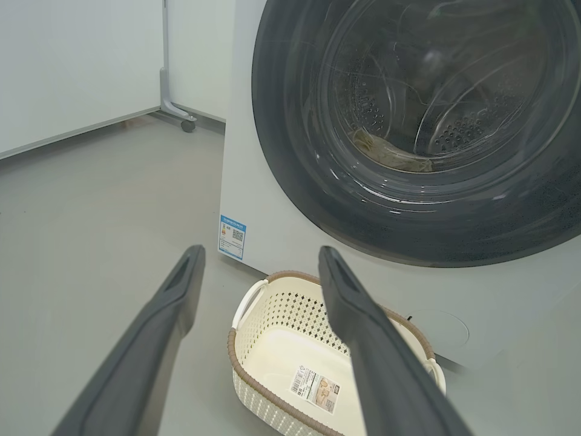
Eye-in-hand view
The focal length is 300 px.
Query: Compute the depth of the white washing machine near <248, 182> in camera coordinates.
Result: 0.576 meters.
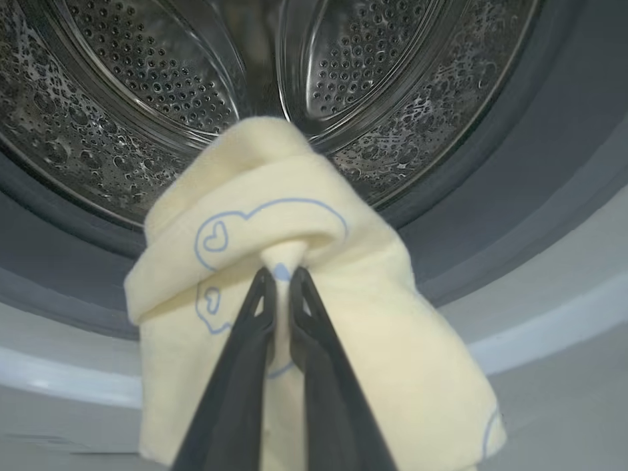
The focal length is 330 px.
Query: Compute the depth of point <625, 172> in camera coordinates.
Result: 0.127 meters.
